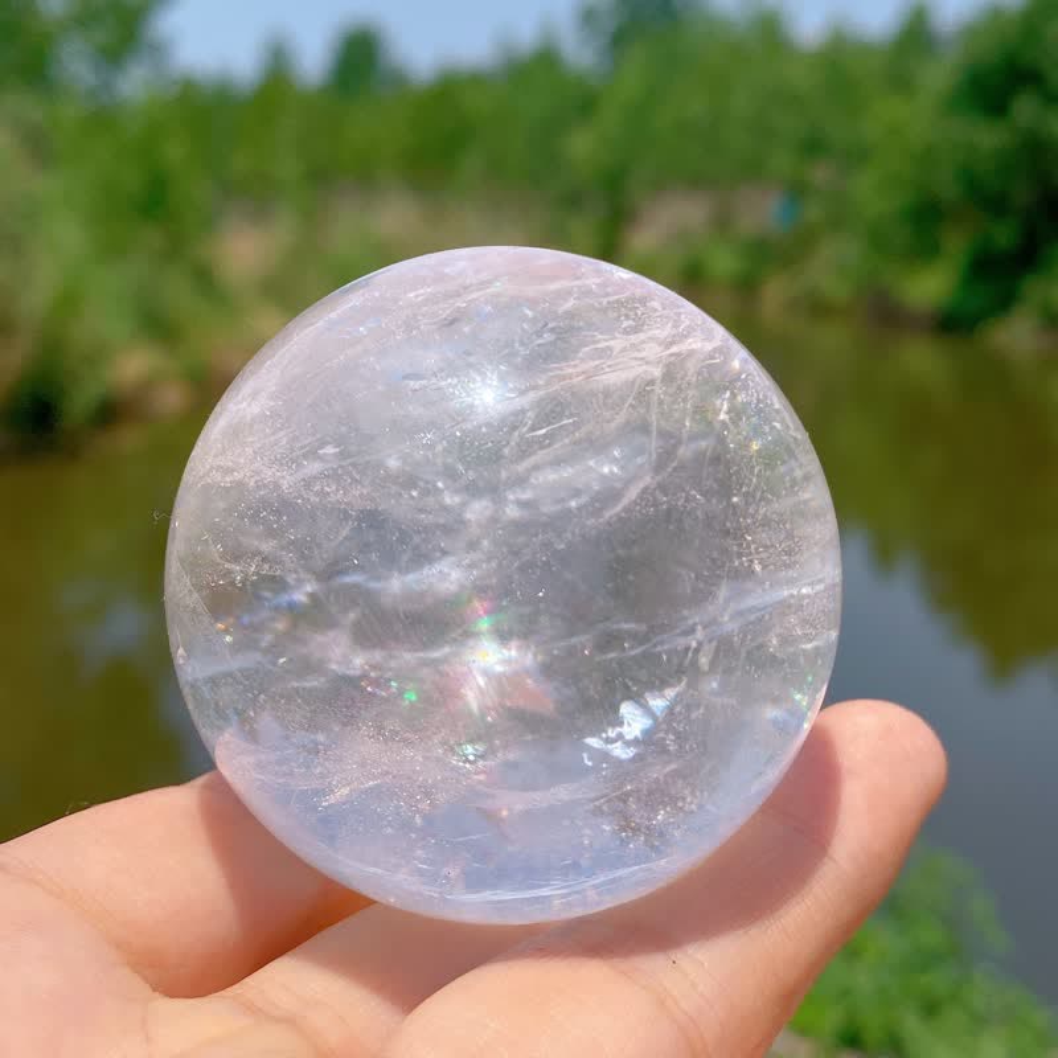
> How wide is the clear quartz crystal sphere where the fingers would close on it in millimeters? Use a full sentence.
The physical width of the clear quartz crystal sphere comes out to 65 mm.
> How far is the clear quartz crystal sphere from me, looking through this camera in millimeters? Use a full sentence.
The distance between the lens and the clear quartz crystal sphere is 161 mm.
